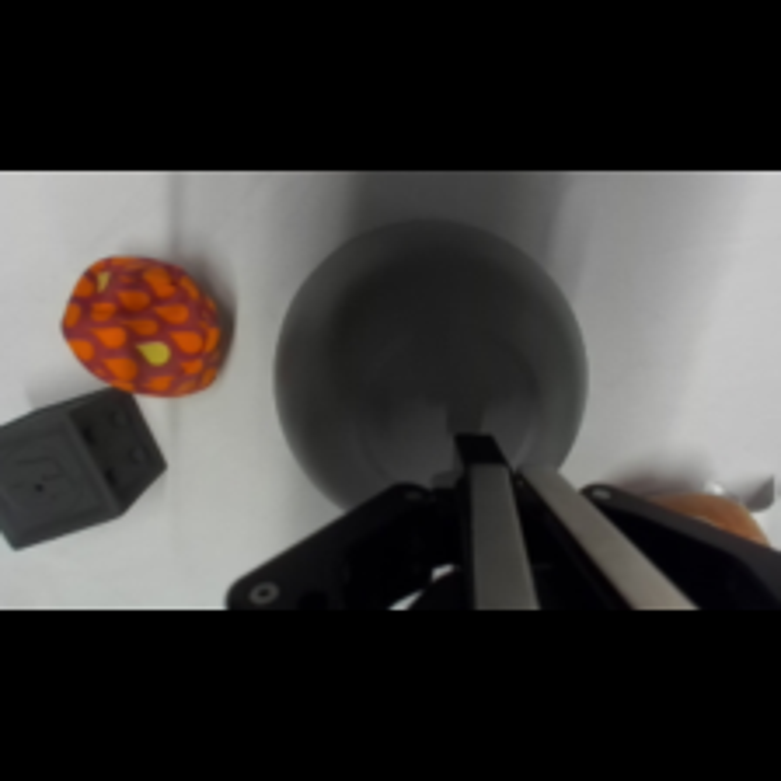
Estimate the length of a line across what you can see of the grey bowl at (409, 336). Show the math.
Actual span ≈ 15.0 cm
Edge pixels: (277, 385), (578, 325)
Span in the image = √((578 - 277)² + (385 - 325)²) = 307 px
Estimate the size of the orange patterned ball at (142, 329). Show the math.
Actual span ≈ 5.9 cm
Edge pixels: (142, 259), (142, 392)
Span in the image = 392 - 259 = 133 px
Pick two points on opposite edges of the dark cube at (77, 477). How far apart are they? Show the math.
Actual span ≈ 5.7 cm
Edge pixels: (54, 409), (93, 525)
Span in the image = √((93 - 54)² + (525 - 409)²) = 122 px
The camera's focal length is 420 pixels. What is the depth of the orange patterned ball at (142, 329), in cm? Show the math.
Depth = focal length · actual span / span in the image = 420 · 5.9 / 133 = 18.6 cm
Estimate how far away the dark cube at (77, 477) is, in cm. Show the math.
Depth = focal length · actual span / span in the image = 420 · 5.7 / 122 = 19.6 cm
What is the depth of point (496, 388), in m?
0.187
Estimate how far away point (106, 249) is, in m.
0.217
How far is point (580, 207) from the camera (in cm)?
23.0
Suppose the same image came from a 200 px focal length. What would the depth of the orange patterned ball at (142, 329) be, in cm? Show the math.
Depth = focal length · actual span / span in the image = 200 · 5.9 / 133 = 8.9 cm
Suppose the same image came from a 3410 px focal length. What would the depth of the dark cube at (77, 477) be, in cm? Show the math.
Depth = focal length · actual span / span in the image = 3410 · 5.7 / 122 = 159.3 cm
